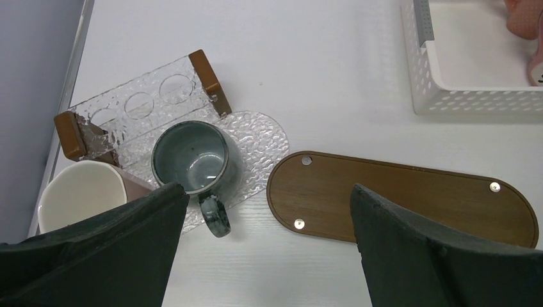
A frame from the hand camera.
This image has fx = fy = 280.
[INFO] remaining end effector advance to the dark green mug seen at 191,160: 5.4 inches
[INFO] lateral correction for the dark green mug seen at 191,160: left
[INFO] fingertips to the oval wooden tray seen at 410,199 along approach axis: 3.4 inches
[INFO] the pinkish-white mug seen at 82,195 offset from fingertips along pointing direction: 2.2 inches
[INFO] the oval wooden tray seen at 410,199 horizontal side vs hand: right
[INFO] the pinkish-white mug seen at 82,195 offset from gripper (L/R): left 7.3 inches
